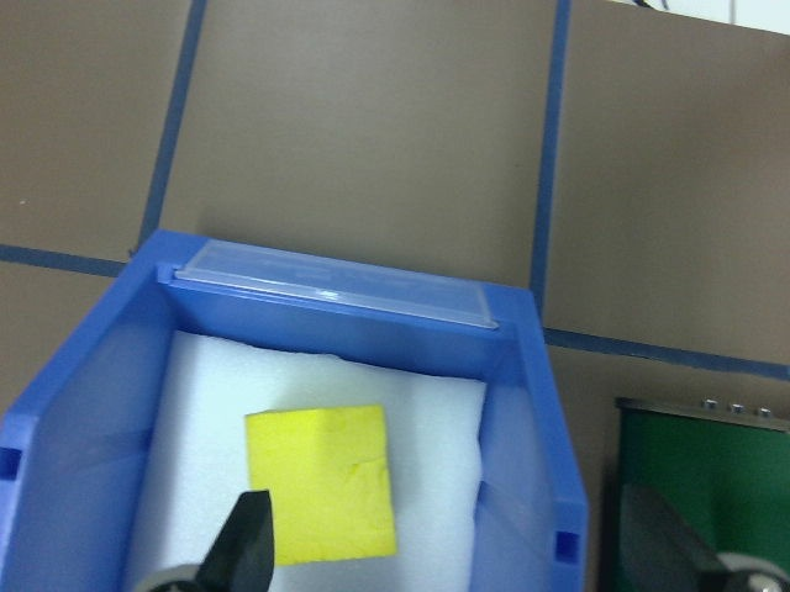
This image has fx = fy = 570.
Query: how wide would u say the yellow block seen at (319, 459) is
[centimeters] Round it.
Result: about 5 cm
Query: Range to the yellow block seen at (319, 459)? [centimeters] Round it.
Result: about 24 cm
Query: how far between the blue bin seen at (75, 437) and the yellow block seen at (319, 459)
[centimeters] Round it.
Result: about 10 cm
